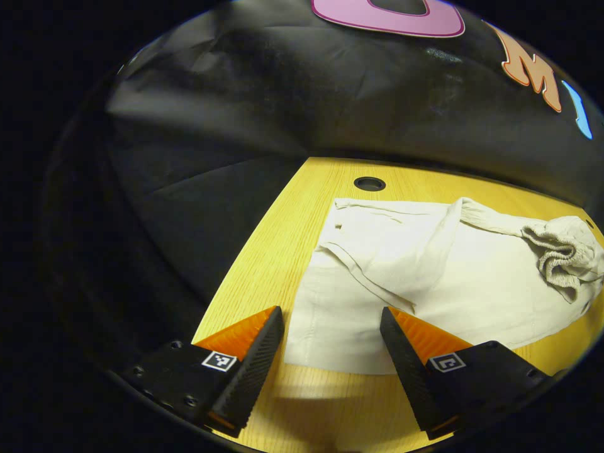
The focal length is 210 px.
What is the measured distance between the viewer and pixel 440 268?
0.154 meters

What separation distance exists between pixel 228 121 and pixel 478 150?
518 mm

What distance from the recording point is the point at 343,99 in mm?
290

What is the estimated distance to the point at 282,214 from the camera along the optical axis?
276 mm

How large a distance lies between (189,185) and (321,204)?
30.8 centimetres

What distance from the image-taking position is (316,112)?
1.064 ft

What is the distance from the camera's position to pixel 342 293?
16.2cm

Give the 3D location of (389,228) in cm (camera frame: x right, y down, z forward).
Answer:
(9.9, 0.3, 21.3)

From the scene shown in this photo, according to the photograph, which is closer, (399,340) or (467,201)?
(399,340)

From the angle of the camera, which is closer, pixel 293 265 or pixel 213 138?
pixel 293 265

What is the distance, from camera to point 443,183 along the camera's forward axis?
11.87 inches

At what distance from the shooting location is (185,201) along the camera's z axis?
405 mm

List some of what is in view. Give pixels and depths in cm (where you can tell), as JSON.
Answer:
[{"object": "wooden table", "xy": [260, 264], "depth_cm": 20.5}, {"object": "trousers", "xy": [435, 276], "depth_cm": 15.0}, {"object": "gathered elastic waist", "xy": [564, 254]}]

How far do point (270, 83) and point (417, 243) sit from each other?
0.388m

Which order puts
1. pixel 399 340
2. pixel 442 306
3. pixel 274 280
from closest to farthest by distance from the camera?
pixel 399 340 < pixel 442 306 < pixel 274 280

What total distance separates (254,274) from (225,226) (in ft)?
1.012

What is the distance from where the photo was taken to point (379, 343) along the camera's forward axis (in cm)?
11.9

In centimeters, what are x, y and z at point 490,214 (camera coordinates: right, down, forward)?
(26.0, -2.1, 18.9)
